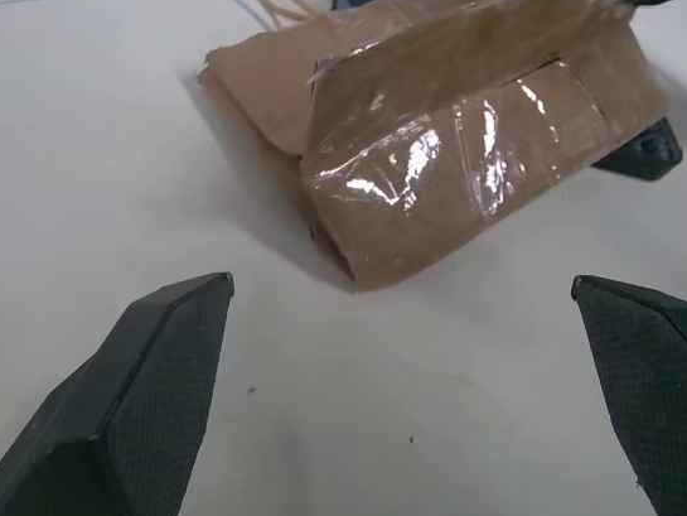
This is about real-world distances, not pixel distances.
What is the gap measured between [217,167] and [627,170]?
21.5 cm

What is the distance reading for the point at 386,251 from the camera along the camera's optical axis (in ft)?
0.618

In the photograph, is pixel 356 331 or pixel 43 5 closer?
pixel 356 331

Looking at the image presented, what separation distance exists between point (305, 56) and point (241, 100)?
4.1 cm

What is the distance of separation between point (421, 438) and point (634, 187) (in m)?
0.202

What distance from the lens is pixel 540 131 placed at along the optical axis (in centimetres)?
22.2

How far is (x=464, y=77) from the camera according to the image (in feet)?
0.643

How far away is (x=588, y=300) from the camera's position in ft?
0.315

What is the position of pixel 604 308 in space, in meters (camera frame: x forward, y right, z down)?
(0.090, 0.048, 0.009)

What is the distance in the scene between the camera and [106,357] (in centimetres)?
6.7

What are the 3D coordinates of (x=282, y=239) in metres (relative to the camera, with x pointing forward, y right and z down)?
(0.195, -0.023, -0.007)

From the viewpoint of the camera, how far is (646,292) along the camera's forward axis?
8.5 cm

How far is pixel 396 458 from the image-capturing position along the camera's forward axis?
15.1 centimetres

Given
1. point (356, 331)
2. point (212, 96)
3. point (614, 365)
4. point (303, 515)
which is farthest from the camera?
point (212, 96)

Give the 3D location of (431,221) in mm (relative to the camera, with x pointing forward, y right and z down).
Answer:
(197, 35, -14)

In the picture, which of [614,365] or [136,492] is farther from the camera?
[614,365]

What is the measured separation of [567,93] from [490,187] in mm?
67

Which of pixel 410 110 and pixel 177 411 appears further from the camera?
pixel 410 110

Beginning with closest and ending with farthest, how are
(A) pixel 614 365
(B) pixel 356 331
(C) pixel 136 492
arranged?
(C) pixel 136 492
(A) pixel 614 365
(B) pixel 356 331

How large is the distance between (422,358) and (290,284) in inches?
2.15

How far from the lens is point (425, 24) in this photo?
161 mm

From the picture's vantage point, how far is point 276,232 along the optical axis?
0.196 meters

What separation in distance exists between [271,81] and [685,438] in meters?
0.198
